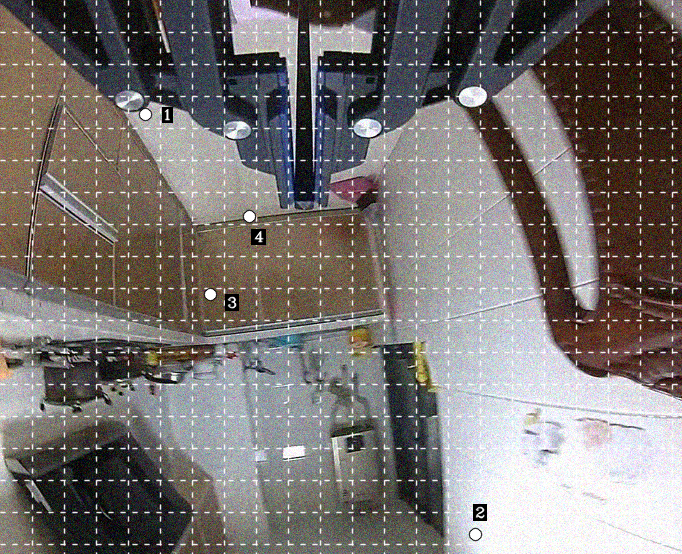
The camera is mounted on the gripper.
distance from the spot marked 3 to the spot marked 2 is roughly 1.99 meters
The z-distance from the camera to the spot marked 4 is 2.22 meters.
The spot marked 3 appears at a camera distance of 2.07 meters.
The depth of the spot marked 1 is 1.04 meters.
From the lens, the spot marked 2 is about 1.10 meters away.
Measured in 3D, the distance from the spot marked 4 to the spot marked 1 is 1.21 meters.
